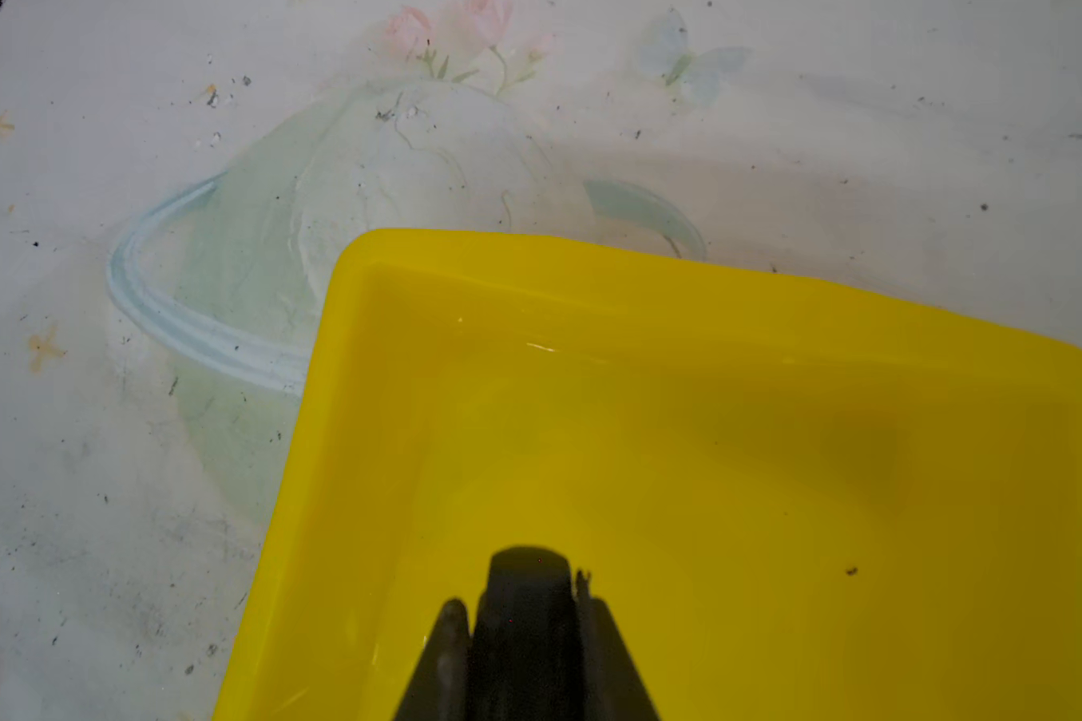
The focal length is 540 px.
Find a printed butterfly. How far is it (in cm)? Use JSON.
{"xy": [663, 57], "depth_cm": 22.5}
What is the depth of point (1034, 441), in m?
0.112
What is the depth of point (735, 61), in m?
0.218
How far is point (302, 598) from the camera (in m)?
0.140
